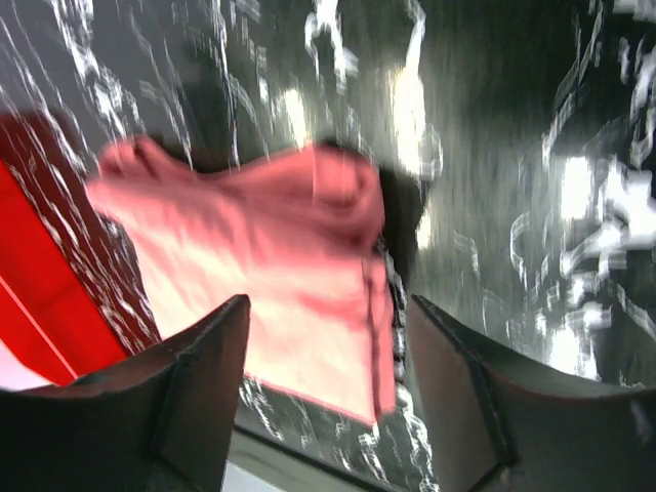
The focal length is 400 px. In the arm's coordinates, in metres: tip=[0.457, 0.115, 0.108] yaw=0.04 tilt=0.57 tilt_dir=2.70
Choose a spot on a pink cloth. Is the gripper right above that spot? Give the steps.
Pink cloth: at (281, 230)
Spot straight below the gripper: (419, 192)
Offset right in the image ≈ -0.066 m
Offset up in the image ≈ -0.021 m
Image right, in the arm's axes = (cos(yaw), sin(yaw)) = (cos(0.04), sin(0.04)) = (0.999, 0.040)
Image up, in the arm's axes = (-sin(yaw), cos(yaw)) = (-0.040, 0.999)
Move = offset right · image right + offset up · image up = -0.066 · (0.999, 0.040) + (-0.021) · (-0.040, 0.999) = (-0.065, -0.024) m
Goal = tip + move = (0.457, 0.115) + (-0.065, -0.024) = (0.392, 0.091) m
Distance to move = √((-0.065)² + (-0.024)²) = 0.069 m
Lined up (within 0.02 m)? 0.069 ≥ 0.02, so no
